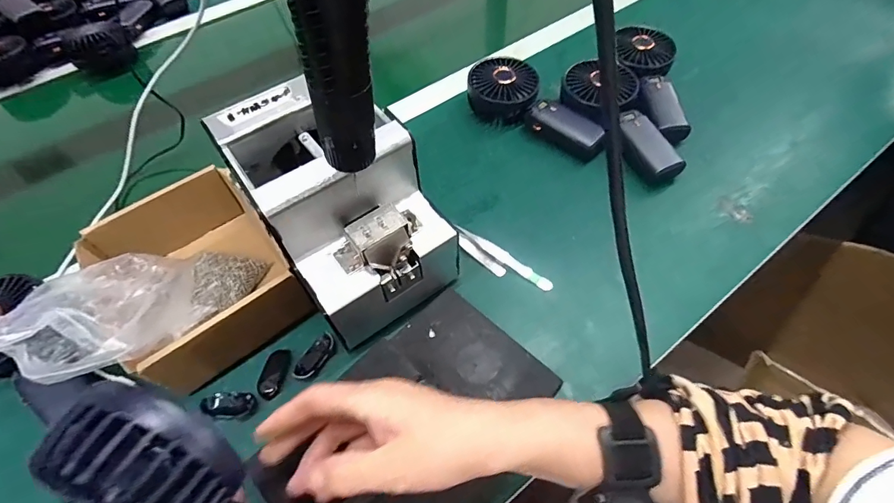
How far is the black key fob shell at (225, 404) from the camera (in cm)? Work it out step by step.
Endpoints: (199, 405), (258, 405)
True size ≈ 4.8 cm
Size in pixels = 258 − 199 = 59 px
Focal length ≈ 430 px
Distance = focal length × true size ÷ size in pixels = 430 × 4.8 ÷ 59 = 35.0 cm
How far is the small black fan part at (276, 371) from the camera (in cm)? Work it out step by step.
Endpoints: (284, 349), (263, 399)
True size ≈ 4.7 cm
Size in pixels = √((284 − 263)² + (399 − 349)²) = 54 px
Distance = focal length × true size ÷ size in pixels = 430 × 4.7 ÷ 54 = 37.4 cm
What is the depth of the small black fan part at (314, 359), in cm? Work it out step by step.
Endpoints: (332, 335), (295, 379)
True size ≈ 4.9 cm
Size in pixels = √((332 − 295)² + (379 − 335)²) = 57 px
Distance = focal length × true size ÷ size in pixels = 430 × 4.9 ÷ 57 = 37.0 cm
